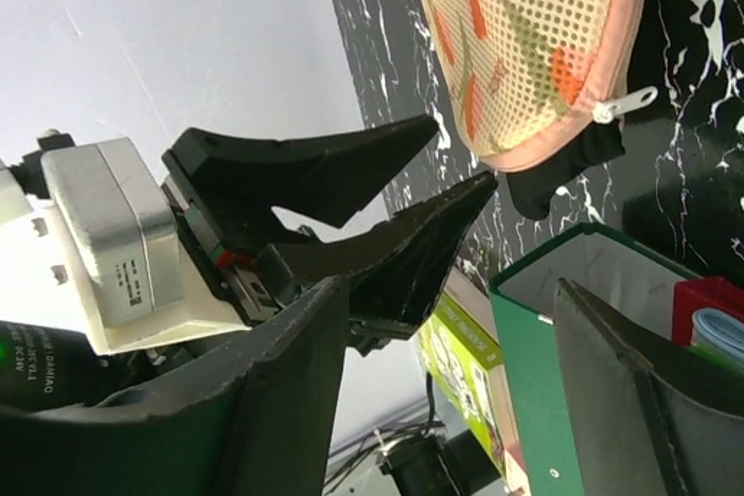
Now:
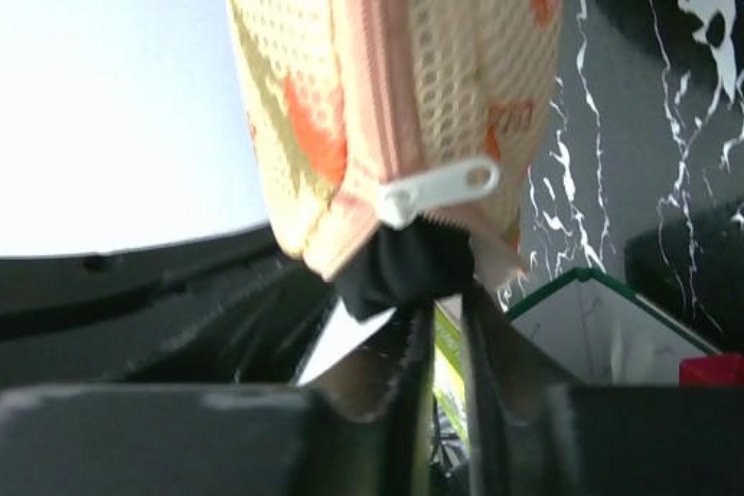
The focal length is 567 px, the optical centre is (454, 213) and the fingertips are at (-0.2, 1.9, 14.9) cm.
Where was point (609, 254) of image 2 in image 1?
[610, 211]
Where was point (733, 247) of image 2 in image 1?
[717, 189]
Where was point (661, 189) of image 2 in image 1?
[659, 148]
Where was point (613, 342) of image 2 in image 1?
[613, 287]
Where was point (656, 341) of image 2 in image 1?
[651, 280]
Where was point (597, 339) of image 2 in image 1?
[599, 286]
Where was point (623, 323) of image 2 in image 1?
[622, 269]
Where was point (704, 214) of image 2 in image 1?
[694, 164]
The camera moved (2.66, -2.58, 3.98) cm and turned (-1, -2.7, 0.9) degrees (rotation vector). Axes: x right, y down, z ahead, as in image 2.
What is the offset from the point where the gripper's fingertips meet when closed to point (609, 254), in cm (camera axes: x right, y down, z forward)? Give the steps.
Match in image 1: (610, 211)
Lens distortion: small
Corrected for the turn = (610, 211) rotated by (1, 2.7, -0.9) degrees = (639, 198)
Shift in y = 198 - 254 = -56 px
Pixels from centre = 198 - 213 = -15 px
Depth = (focal length · move down - pixels from centre · move ahead) / shift = (567 · (-2.58) - (-15) · 3.98) / (-56) = (-1462.86 - (-59.7)) / (-56) = -1403.16 / (-56) = 25.1 cm
Right of the camera = (x - centre x) · depth / focal length = (609 - 454) · 25.1 / 567 = 6.9 cm
Down from the camera = (y - centre y) · depth / focal length = (254 - 213) · 25.1 / 567 = 1.8 cm
Offset = (right, down, depth) - fingertips = (6.9, 1.8, 25.1) - (-0.2, 1.9, 14.9) = (7.1, -0.1, 10.2) cm
Is that point where the fingertips would close? no
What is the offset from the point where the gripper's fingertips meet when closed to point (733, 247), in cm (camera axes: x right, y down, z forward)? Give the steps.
Match in image 1: (717, 189)
Lens distortion: small
Corrected for the turn = (717, 189) rotated by (1, 2.7, -0.9) degrees = (750, 174)
Shift in y = 174 - 247 = -73 px
Pixels from centre = 174 - 213 = -39 px
Depth = (focal length · move down - pixels from centre · move ahead) / shift = (567 · (-2.58) - (-39) · 3.98) / (-73) = (-1462.86 - (-155.22)) / (-73) = -1307.64 / (-73) = 17.9 cm
Right of the camera = (x - centre x) · depth / focal length = (733 - 454) · 17.9 / 567 = 8.8 cm
Down from the camera = (y - centre y) · depth / focal length = (247 - 213) · 17.9 / 567 = 1.1 cm
Offset = (right, down, depth) - fingertips = (8.8, 1.1, 17.9) - (-0.2, 1.9, 14.9) = (9.0, -0.8, 3.0) cm
Is that point where the fingertips would close? no
